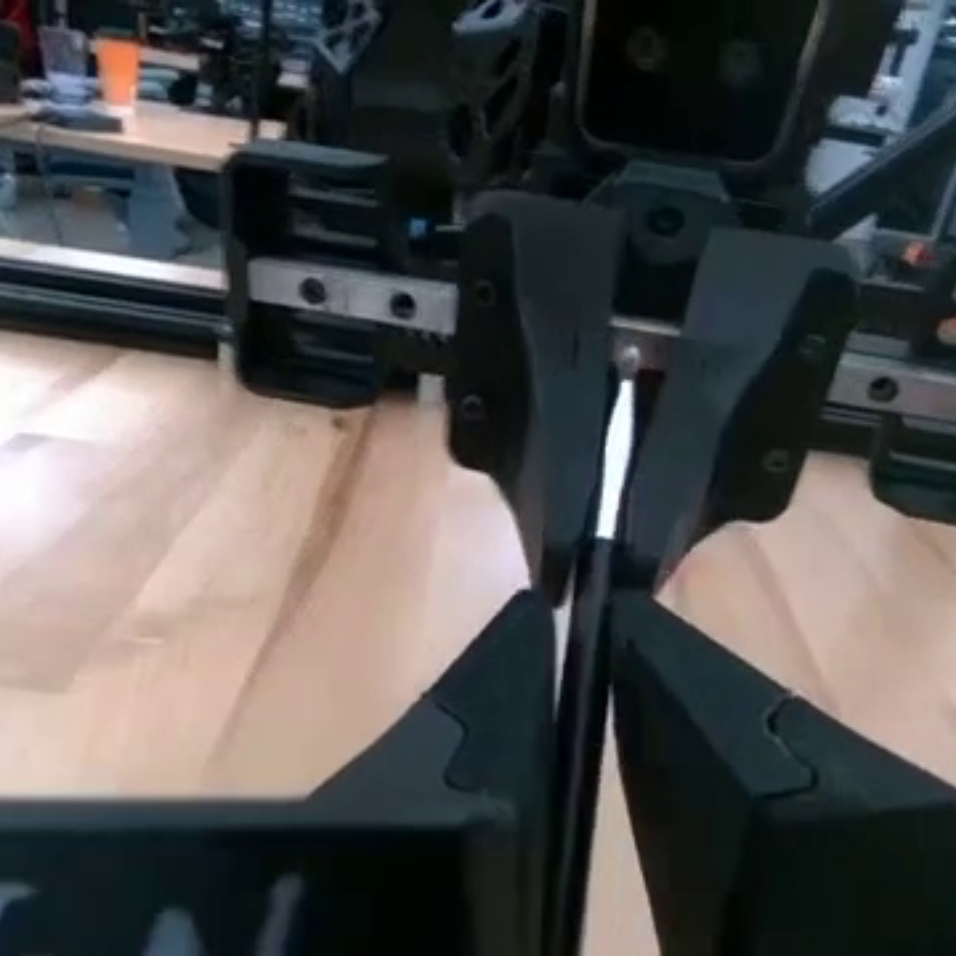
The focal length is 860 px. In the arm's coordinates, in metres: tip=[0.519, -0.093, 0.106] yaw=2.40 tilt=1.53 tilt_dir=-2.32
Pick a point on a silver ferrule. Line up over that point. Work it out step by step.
Silver ferrule: pixel (617, 436)
Where the gripper would land: below the image
Offset right in the image ≈ 0.004 m
Offset up in the image ≈ 0.037 m
Image right, in the arm's axes = (cos(yaw), sin(yaw)) = (cos(2.40), sin(2.40)) = (-0.737, 0.675)
Image up, in the arm's axes = (-sin(yaw), cos(yaw)) = (-0.675, -0.737)
Move = offset right * image right + offset up * image up = 0.004 * (-0.737, 0.675) + 0.037 * (-0.675, -0.737) = (-0.028, -0.025) m
Goal = tip + move = (0.519, -0.093) + (-0.028, -0.025) = (0.491, -0.118) m
Length of the move = sqrt((-0.028)^2 + (-0.025)^2) = 0.038 m
Lined up before the move (within 0.02 m)? 0.038 >= 0.02, so no
